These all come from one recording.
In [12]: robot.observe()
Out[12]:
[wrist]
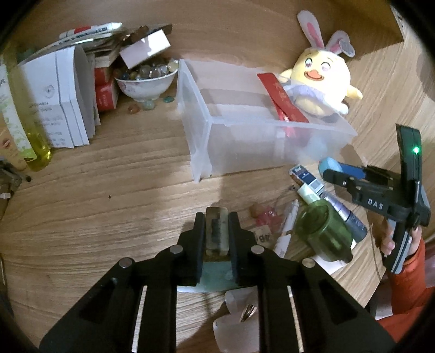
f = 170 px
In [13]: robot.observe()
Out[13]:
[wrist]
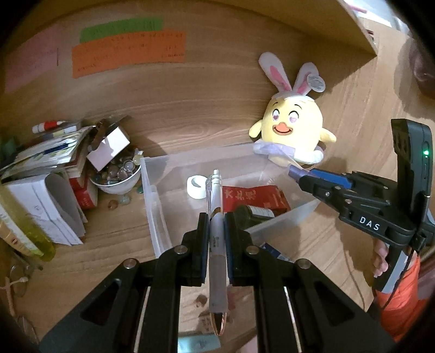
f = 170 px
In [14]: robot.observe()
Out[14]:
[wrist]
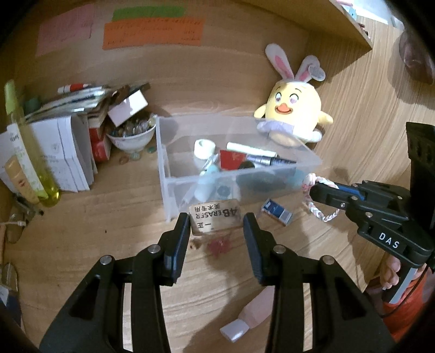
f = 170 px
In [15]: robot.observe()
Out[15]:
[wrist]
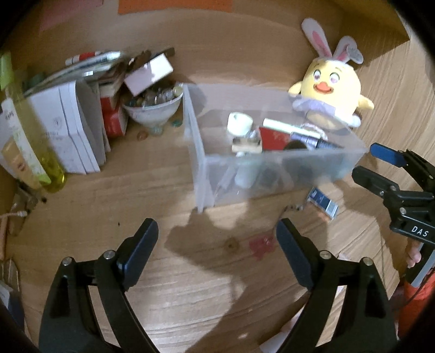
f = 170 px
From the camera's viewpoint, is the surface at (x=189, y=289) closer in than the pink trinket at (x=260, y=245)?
yes

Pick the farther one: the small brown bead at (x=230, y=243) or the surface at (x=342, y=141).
the surface at (x=342, y=141)

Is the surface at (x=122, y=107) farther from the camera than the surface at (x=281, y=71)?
no

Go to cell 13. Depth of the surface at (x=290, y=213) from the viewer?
19.2 cm

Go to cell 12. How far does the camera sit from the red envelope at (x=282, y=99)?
23.9 cm

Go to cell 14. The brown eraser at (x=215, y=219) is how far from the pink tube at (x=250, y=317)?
12.4 cm

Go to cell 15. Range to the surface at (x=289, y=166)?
15.3 cm

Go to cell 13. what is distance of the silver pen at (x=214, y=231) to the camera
10.8 cm

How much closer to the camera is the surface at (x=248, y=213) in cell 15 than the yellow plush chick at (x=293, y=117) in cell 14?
16.0 cm

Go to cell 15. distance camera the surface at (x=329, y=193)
20.9 cm

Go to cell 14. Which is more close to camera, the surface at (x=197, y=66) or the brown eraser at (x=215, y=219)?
the brown eraser at (x=215, y=219)

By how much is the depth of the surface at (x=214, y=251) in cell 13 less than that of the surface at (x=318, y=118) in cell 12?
17.1 cm

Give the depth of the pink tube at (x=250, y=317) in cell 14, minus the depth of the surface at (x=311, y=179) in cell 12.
-6.9 cm

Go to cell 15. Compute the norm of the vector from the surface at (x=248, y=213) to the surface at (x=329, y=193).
13.9 cm

